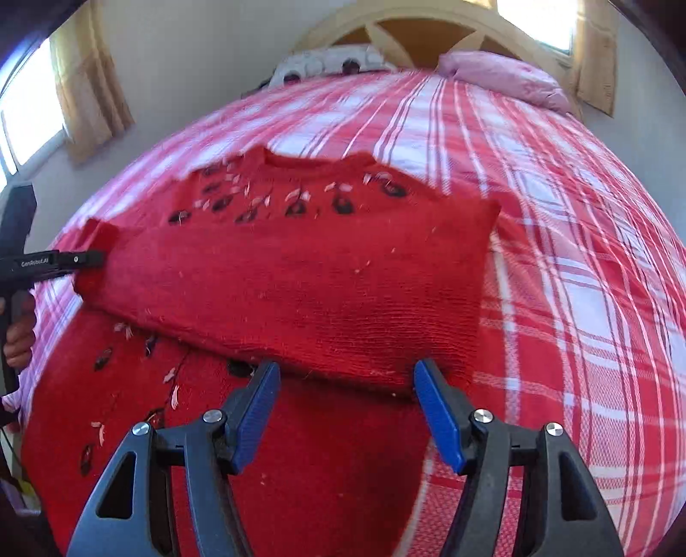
<question>between the point at (471, 184) and the point at (347, 327) which is further from camera</question>
<answer>The more distant is the point at (471, 184).</answer>
<question>I'm checking: the point at (260, 420) further than 0.04 m from the camera? (Y/N)</question>
<answer>Y.</answer>
<question>Estimate the camera's range to the point at (257, 331).</question>
<answer>It's about 0.131 m away.</answer>
<question>I want to know how far the point at (222, 309) is from the camera.</question>
<answer>Approximately 0.143 m.</answer>
<question>What's the depth to the point at (245, 352)?</question>
<answer>0.126 m.</answer>
<question>How far into the scene is the point at (362, 321), counting from the camera?</question>
<answer>About 0.129 m.</answer>
